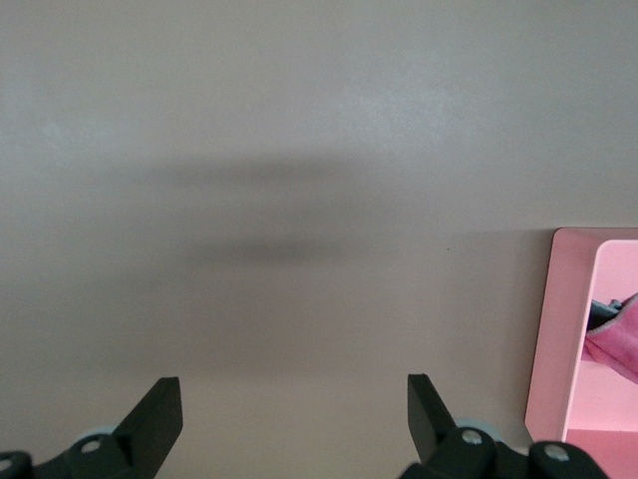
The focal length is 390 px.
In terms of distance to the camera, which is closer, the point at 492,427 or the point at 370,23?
the point at 370,23

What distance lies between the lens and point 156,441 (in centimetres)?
12.7

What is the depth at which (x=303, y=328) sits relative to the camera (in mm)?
544

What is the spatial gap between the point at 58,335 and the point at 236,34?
49.4 centimetres

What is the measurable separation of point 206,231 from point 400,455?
445 mm

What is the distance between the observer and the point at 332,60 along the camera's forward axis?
46.0 cm

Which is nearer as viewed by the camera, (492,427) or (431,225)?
(431,225)

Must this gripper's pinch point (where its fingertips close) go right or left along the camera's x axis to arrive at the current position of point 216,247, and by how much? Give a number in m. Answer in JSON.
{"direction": "left", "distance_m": 0.131}

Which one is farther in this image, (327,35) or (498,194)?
(498,194)

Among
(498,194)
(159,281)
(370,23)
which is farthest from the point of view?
(159,281)

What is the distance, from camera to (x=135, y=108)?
1.586ft

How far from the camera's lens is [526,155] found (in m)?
0.47

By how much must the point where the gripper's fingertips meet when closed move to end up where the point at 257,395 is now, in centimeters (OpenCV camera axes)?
(-8.4, 17.1, 41.0)

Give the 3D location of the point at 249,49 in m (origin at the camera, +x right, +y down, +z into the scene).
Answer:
(-0.086, -0.230, 0.461)

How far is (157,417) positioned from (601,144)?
552 millimetres

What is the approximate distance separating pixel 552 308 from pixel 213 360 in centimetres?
46.7

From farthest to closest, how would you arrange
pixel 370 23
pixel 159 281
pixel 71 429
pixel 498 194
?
1. pixel 71 429
2. pixel 159 281
3. pixel 498 194
4. pixel 370 23

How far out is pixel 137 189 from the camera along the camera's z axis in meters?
0.51

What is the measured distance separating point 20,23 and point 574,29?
2.156 ft

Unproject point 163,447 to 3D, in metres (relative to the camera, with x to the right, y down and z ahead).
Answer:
(-0.055, 0.072, 0.133)

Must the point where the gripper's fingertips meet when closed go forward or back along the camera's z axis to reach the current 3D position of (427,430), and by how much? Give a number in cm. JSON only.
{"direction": "back", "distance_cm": 4.2}

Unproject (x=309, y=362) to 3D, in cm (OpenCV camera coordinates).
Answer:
(-1.7, 17.6, 55.7)

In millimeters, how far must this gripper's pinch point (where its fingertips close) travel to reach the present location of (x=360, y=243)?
358

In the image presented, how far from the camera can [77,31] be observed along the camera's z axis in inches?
18.31

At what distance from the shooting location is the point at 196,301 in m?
0.54

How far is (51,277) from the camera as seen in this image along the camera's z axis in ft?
1.78

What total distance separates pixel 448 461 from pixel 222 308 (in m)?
0.48
